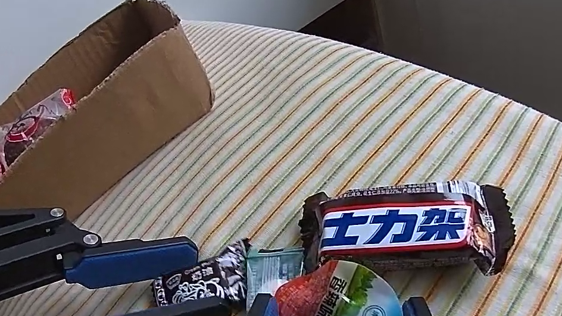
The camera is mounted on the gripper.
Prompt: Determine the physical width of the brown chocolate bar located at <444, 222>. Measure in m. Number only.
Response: 0.030

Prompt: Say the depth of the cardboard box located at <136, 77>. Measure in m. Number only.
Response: 0.165

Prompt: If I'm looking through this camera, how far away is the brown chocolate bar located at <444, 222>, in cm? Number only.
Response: 12.1

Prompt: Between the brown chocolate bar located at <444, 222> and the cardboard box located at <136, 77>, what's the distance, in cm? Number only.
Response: 16.7

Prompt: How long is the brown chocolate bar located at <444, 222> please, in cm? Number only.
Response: 8.2

